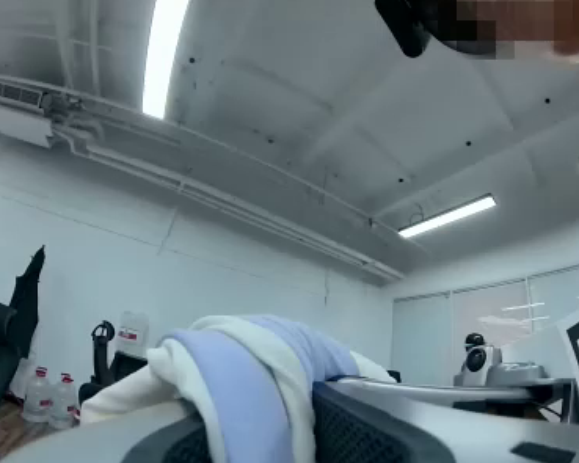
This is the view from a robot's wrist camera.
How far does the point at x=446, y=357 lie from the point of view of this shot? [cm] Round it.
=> It's roughly 265cm from the lens.
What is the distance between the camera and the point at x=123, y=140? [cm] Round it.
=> It's 245cm away.
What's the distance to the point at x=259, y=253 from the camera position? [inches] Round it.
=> Looks like 124in.
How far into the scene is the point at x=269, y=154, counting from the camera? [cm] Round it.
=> It's about 328cm away.
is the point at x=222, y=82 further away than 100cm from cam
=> yes
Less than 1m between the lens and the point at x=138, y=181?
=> no
